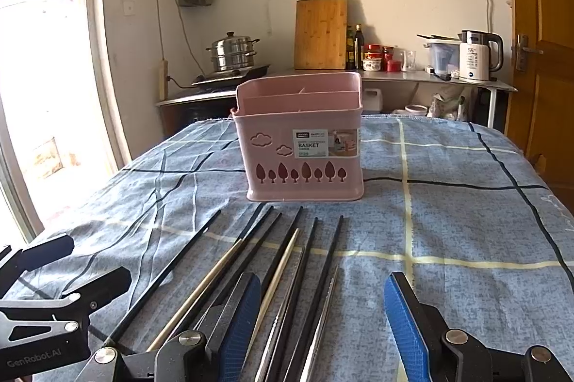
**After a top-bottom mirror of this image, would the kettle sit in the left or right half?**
right

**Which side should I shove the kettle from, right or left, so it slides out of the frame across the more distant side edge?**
right

